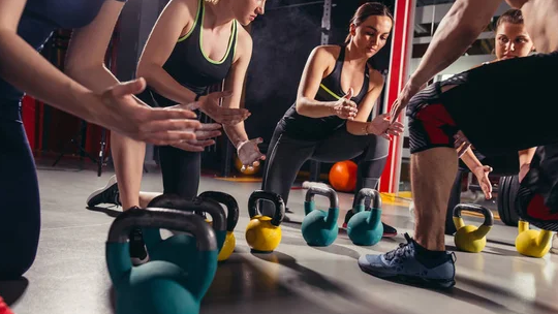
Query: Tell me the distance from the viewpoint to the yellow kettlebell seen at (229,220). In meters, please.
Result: 1.83 meters
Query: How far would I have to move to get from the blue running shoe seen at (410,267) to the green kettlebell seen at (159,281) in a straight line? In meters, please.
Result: 0.84 meters
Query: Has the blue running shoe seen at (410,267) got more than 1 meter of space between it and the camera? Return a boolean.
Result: True
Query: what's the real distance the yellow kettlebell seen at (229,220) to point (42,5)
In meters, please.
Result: 0.82 meters
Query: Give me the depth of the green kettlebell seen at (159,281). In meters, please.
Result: 1.20 meters
